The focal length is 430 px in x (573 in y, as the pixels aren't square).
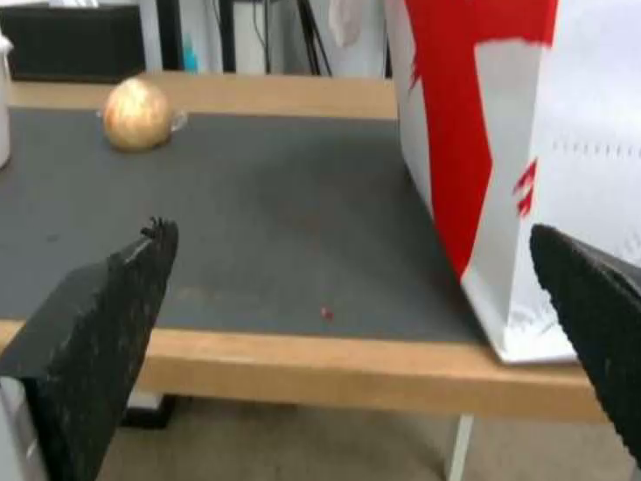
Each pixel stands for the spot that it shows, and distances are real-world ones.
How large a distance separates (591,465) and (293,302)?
1.239 metres

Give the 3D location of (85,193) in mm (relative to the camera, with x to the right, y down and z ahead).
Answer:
(-234, -35, 421)

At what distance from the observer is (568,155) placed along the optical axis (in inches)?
8.66

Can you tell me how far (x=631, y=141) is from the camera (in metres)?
0.216

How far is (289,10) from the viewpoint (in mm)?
2624

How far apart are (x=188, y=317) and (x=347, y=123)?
37.6 cm

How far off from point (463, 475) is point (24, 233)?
1.087 metres

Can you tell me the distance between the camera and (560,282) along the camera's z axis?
0.356ft

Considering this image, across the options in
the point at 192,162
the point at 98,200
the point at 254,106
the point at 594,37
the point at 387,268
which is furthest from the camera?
the point at 254,106

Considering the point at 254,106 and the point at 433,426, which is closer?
the point at 254,106

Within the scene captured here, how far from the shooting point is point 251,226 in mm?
382

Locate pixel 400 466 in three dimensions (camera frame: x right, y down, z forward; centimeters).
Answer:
(21.3, 44.8, 112.5)

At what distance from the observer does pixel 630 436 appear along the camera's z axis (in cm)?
8.4

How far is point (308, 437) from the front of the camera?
46.33 inches

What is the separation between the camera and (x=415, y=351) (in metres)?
0.275

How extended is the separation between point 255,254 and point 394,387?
141 mm

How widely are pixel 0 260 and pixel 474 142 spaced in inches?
14.10

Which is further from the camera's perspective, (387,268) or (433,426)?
(433,426)

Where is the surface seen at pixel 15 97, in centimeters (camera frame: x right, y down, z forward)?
(-49.5, -17.4, 68.2)

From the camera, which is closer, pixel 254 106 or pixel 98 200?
pixel 98 200

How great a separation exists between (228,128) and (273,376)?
1.207 ft

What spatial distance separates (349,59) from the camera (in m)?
2.935

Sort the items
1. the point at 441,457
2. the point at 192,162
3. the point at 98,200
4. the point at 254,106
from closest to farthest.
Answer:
the point at 98,200 < the point at 192,162 < the point at 254,106 < the point at 441,457
